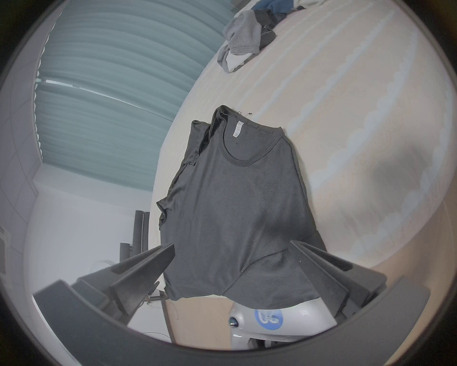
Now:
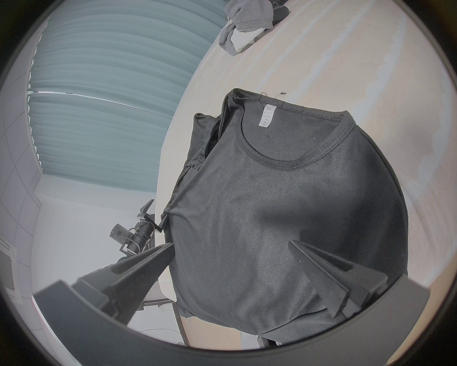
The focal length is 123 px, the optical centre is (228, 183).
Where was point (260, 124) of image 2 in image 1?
[234, 134]
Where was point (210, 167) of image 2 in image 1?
[199, 165]
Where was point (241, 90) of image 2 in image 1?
[226, 107]
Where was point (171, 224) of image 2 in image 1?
[165, 214]
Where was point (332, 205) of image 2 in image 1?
[265, 187]
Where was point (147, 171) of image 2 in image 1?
[145, 169]
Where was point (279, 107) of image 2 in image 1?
[245, 123]
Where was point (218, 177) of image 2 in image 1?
[204, 172]
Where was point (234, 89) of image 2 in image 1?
[222, 105]
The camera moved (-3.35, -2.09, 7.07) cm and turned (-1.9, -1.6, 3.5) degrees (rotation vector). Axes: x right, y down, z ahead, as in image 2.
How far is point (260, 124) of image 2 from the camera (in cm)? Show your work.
Same point in image 1: (234, 134)
Lens distortion: too large to triangulate
Depth: about 15.7 cm
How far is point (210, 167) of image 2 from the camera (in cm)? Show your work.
Same point in image 1: (199, 165)
Lens distortion: small
With the camera's turn undone = (199, 165) rotated by (1.9, 1.6, -3.5) degrees = (201, 163)
Parallax in x = 201 - 210 = -9 px, too small to triangulate
Depth: about 24.6 cm
